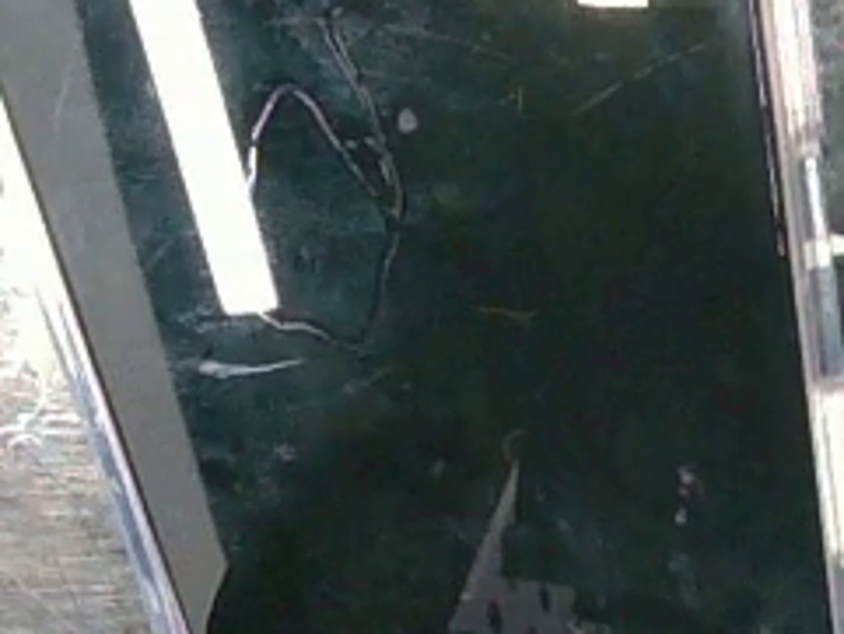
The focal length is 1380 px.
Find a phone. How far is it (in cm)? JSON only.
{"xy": [386, 26], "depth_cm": 12.7}
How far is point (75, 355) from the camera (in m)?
0.15
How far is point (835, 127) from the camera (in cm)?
13.0
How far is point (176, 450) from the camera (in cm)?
15.0
